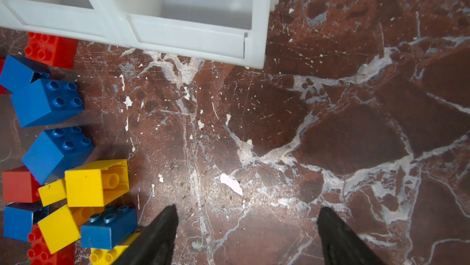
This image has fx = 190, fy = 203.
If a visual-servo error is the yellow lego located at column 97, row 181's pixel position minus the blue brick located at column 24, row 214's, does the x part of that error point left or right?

Right

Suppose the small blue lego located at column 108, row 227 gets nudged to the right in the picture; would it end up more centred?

Yes

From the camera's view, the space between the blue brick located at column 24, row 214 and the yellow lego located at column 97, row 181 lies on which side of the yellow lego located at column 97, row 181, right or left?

Left

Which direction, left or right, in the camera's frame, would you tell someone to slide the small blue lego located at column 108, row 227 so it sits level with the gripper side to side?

Right

